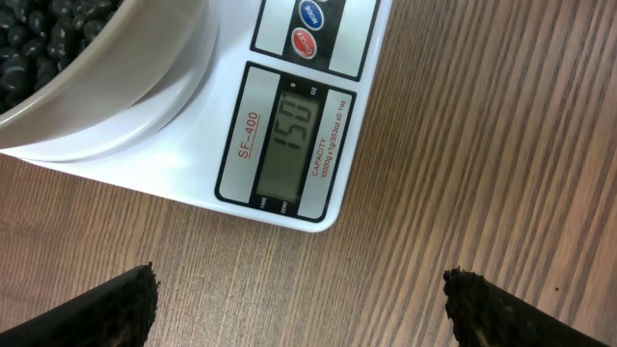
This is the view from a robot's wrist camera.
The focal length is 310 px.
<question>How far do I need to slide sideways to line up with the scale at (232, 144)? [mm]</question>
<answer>left: 36</answer>
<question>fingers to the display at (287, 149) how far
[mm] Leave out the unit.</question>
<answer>75</answer>
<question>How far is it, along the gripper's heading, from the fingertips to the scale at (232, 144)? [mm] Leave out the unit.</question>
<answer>71</answer>
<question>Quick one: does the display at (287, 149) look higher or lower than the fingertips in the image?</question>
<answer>higher</answer>
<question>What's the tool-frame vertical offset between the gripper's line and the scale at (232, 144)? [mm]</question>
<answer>up: 19</answer>
